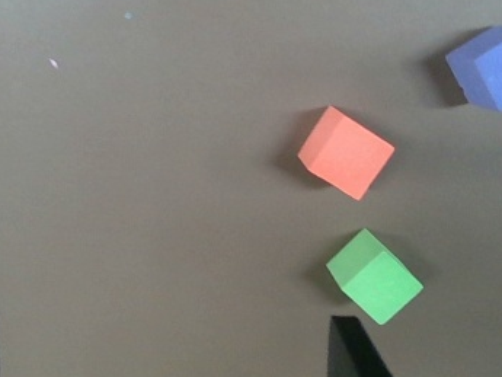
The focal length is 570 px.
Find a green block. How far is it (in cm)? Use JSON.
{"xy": [367, 272], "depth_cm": 56.1}
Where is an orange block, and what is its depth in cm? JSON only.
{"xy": [342, 152], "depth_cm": 53.5}
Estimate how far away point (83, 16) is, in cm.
56.4
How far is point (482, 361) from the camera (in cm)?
64.9
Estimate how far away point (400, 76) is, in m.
0.581
